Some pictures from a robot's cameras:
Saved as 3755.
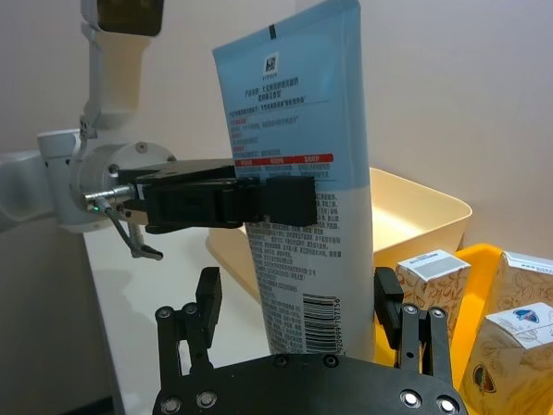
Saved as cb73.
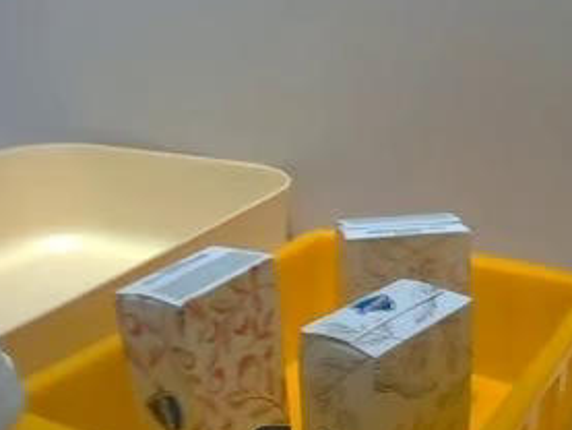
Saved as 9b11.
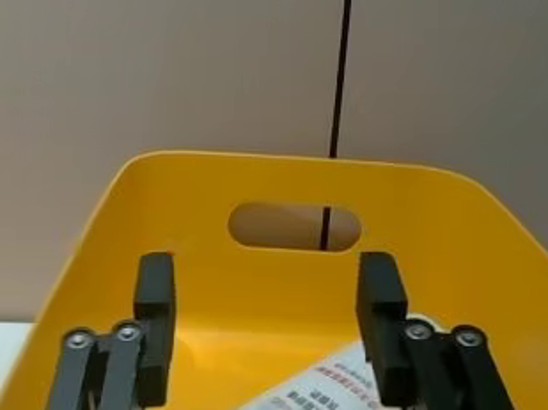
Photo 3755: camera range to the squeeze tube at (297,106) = 13.2 cm
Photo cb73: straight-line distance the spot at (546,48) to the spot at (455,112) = 7.0 cm
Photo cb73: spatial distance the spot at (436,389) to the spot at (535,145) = 24.2 cm
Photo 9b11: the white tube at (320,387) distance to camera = 35.6 cm
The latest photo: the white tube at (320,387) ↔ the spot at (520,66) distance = 22.2 cm
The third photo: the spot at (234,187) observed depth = 40.7 cm
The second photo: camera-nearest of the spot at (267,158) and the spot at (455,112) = The spot at (455,112)
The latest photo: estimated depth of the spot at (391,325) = 16.1 cm
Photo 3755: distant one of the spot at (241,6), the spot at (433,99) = The spot at (241,6)
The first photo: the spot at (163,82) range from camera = 75.9 cm
